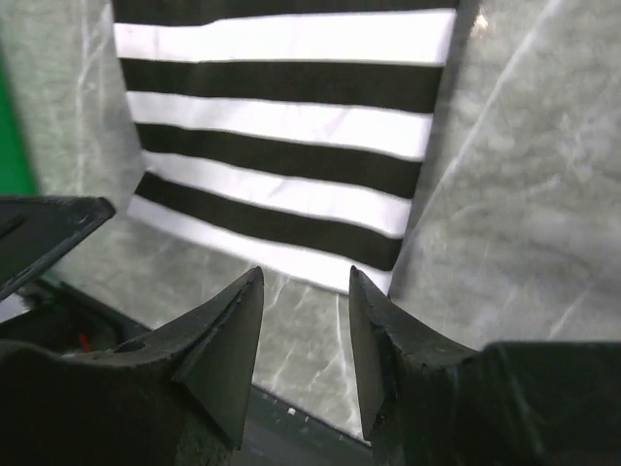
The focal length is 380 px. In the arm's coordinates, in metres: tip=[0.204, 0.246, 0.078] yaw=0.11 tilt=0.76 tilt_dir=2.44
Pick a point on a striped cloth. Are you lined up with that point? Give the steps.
Striped cloth: at (283, 112)
Spot straight below the gripper: (368, 235)
Offset right in the image ≈ -0.050 m
Offset up in the image ≈ 0.058 m
Image right, in the arm's axes = (cos(yaw), sin(yaw)) = (cos(0.11), sin(0.11)) = (0.994, 0.110)
Image up, in the arm's axes = (-sin(yaw), cos(yaw)) = (-0.110, 0.994)
Move = offset right × image right + offset up × image up = -0.050 × (0.994, 0.110) + 0.058 × (-0.110, 0.994) = (-0.056, 0.052) m
New position = tip + move = (0.204, 0.246) + (-0.056, 0.052) = (0.148, 0.298) m
Length of the move = √((-0.056)² + 0.052²) = 0.076 m
Lined up (within 0.02 m)? 0.076 ≥ 0.02, so no
